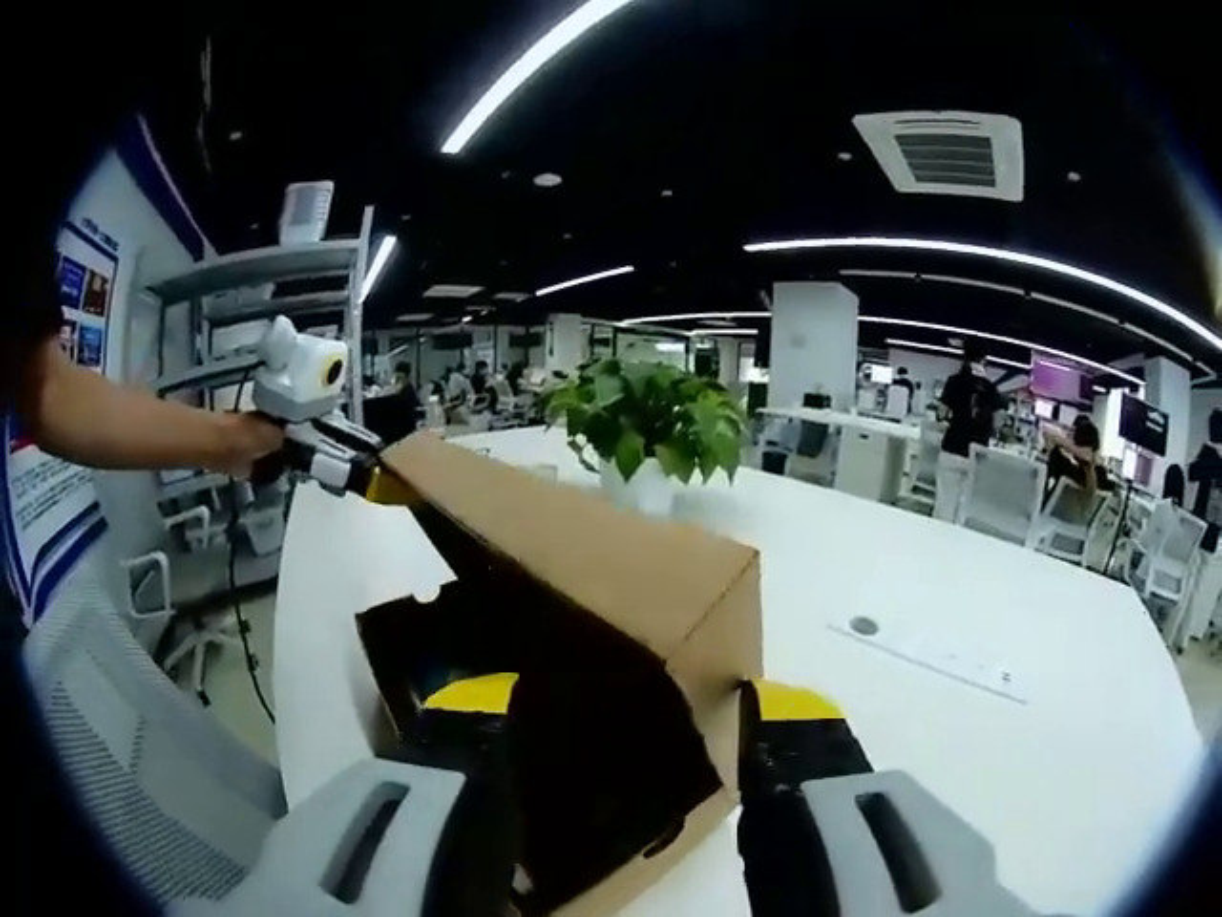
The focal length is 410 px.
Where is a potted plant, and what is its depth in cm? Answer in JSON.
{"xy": [659, 425], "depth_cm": 65.0}
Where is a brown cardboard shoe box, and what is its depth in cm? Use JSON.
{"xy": [621, 612], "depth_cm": 9.3}
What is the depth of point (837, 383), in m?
4.94
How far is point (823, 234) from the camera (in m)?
3.10
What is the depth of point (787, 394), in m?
5.26
